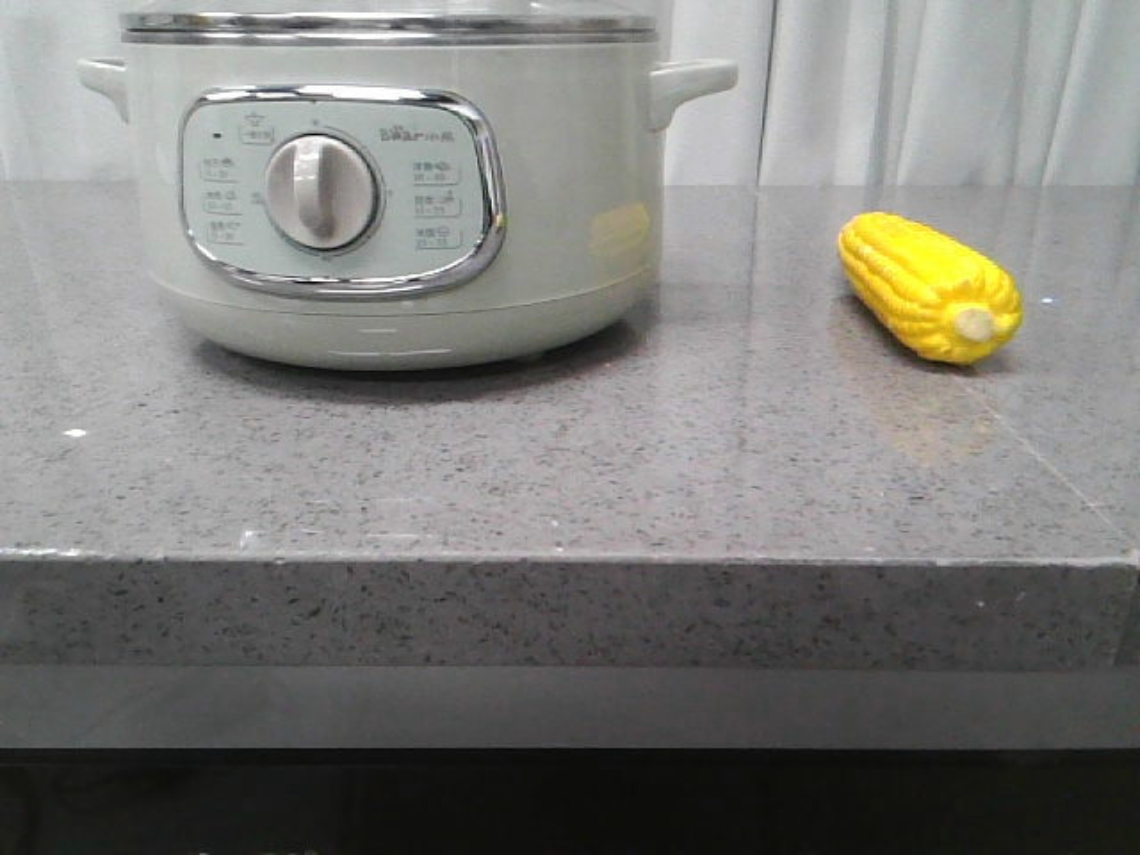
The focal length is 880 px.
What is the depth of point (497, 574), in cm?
25.4
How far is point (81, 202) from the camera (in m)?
0.85
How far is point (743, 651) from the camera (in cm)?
26.3
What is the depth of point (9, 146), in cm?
83.8
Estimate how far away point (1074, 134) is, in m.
0.81
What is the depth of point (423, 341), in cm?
33.9
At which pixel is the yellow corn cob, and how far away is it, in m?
(937, 296), 0.366 m
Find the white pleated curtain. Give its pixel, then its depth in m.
(823, 93), 0.813 m
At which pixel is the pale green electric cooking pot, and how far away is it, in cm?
(312, 205), 29.7 cm
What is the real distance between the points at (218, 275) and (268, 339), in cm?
3.2
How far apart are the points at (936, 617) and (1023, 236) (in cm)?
74.9
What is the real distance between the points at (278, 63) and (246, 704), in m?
0.22
